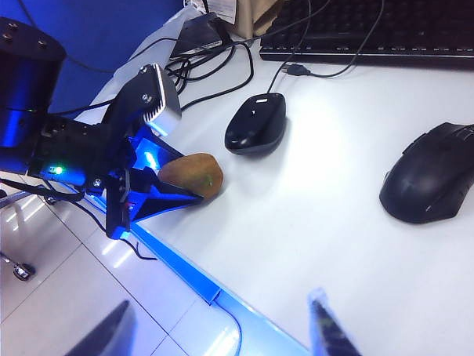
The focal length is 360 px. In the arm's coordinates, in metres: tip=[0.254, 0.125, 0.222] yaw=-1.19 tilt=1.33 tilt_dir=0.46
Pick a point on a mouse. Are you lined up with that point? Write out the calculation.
Mouse: at (425, 187)
Going straight down, the gripper lands: below the image
Gap right in the image ≈ 0.103 m
Gap up in the image ≈ 0.161 m
Image right, in the arm's axes = (cos(yaw), sin(yaw)) = (cos(-1.19), sin(-1.19)) = (0.372, -0.928)
Image up, in the arm's axes = (-sin(yaw), cos(yaw)) = (0.928, 0.372)
Move = gap right × image right + gap up × image up = 0.103 × (0.372, -0.928) + 0.161 × (0.928, 0.372) = (0.188, -0.036) m
New position = tip + move = (0.254, 0.125) + (0.188, -0.036) = (0.442, 0.089) m
Length of the move = √(0.188² + (-0.036)²) = 0.191 m
Lined up (within 0.02 m)? 0.191 ≥ 0.02, so no
